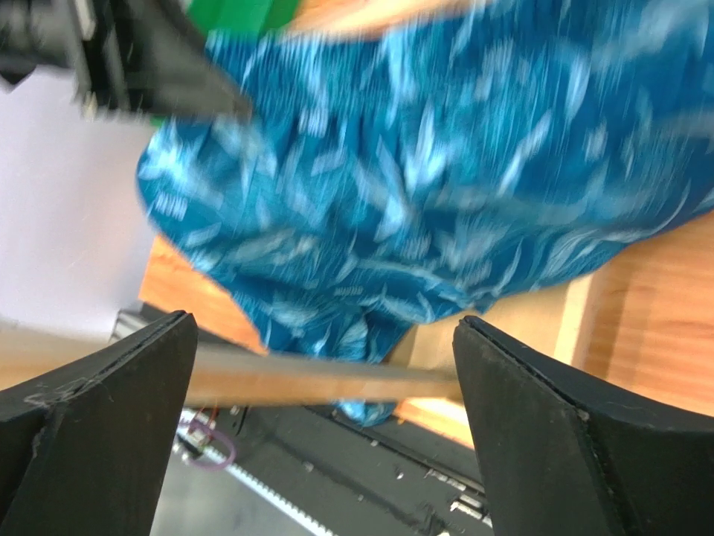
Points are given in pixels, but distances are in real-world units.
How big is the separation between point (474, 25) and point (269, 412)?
21.13 inches

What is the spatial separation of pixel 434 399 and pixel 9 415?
41.7 centimetres

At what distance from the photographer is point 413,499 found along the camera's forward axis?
505 millimetres

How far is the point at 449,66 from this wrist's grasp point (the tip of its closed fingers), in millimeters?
168

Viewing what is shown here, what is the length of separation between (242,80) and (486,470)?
0.812 ft

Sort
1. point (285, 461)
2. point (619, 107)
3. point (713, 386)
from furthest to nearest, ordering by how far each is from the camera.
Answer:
1. point (285, 461)
2. point (713, 386)
3. point (619, 107)

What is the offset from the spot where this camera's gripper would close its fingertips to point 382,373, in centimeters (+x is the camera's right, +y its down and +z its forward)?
(3.1, 6.6, 23.0)

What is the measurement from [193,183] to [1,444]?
27.4cm

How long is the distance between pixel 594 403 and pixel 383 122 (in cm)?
22.1

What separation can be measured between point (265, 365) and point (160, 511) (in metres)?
0.614

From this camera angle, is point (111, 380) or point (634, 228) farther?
point (634, 228)

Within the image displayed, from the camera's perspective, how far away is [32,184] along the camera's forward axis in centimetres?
74.6

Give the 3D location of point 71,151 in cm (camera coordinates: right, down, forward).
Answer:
(-49.0, -20.0, 78.1)

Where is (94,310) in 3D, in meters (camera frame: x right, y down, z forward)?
(-0.495, 0.080, 0.864)

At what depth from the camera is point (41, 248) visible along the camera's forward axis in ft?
2.539

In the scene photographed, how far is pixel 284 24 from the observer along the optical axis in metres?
0.763

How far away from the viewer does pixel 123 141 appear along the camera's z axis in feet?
2.786

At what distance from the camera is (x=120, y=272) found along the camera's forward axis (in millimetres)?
885

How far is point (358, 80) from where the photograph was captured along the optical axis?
0.265 meters

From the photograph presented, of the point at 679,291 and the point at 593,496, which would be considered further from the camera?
the point at 679,291

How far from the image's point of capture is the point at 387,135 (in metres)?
0.277

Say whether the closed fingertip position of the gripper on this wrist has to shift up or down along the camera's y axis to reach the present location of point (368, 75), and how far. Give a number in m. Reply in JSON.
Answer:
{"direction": "up", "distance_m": 0.122}

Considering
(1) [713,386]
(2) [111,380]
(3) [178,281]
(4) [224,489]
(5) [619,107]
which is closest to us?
(2) [111,380]

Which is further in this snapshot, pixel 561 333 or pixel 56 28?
pixel 561 333

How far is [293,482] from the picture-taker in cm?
59.3

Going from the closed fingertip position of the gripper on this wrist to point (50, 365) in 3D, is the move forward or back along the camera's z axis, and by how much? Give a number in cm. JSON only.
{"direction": "forward", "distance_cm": 2.2}

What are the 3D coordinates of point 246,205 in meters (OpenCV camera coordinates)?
(-0.076, -0.043, 0.322)
